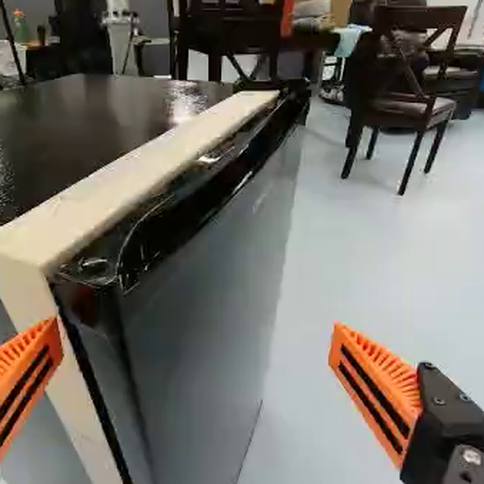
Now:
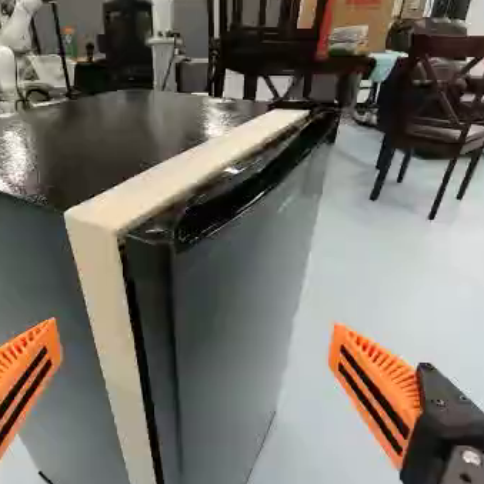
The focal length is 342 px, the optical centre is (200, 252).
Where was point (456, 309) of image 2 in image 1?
[430, 283]
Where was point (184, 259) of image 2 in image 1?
[137, 293]
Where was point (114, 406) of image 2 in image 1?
[79, 449]
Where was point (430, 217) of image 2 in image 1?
[400, 193]
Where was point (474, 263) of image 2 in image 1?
[445, 236]
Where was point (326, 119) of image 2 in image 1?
[297, 99]
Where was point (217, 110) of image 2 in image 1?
[182, 94]
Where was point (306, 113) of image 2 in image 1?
[275, 94]
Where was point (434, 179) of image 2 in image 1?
[402, 154]
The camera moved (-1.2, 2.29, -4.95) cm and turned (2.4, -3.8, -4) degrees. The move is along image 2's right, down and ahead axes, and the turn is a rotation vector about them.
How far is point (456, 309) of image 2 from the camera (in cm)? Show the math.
Match in image 1: (430, 283)
Lens distortion: small
Corrected for the turn = (430, 283) rotated by (-2.4, 3.8, 4) degrees = (463, 317)
Disparity in y = 317 − 309 = 8 px, too small to triangulate
Estimated depth ≈ 133.2 cm
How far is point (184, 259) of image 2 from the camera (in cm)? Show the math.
Match in image 1: (137, 293)
Lens distortion: small
Corrected for the turn = (137, 293) rotated by (-2.4, 3.8, 4) degrees = (157, 303)
Disparity in y = 303 − 259 = 44 px
Pixels from centre = 303 − 252 = 51 px
Depth = (focal length × move down − pixels from centre × move ahead) ÷ disparity = (342 × 2.29 − 51 × (-4.95)) ÷ 44 = (783.18 − (-252.45)) ÷ 44 = 1035.63 ÷ 44 = 23.5 cm
